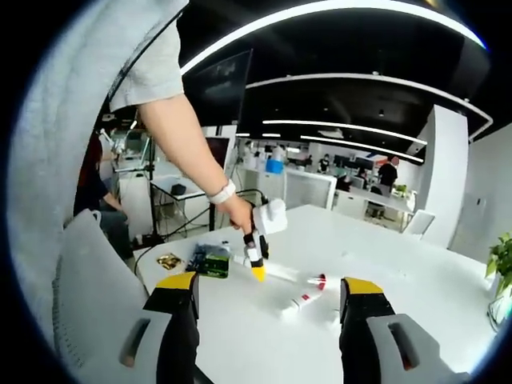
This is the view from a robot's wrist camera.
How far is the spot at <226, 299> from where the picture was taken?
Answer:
Roughly 312 millimeters.
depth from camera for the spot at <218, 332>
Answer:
Roughly 226 millimeters.
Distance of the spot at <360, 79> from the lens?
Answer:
Roughly 1993 millimeters.
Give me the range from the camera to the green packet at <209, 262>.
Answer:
Roughly 424 millimeters.
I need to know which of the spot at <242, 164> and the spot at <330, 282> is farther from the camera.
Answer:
The spot at <242, 164>.
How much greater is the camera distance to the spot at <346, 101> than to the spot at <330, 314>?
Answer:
Roughly 2702 millimeters.
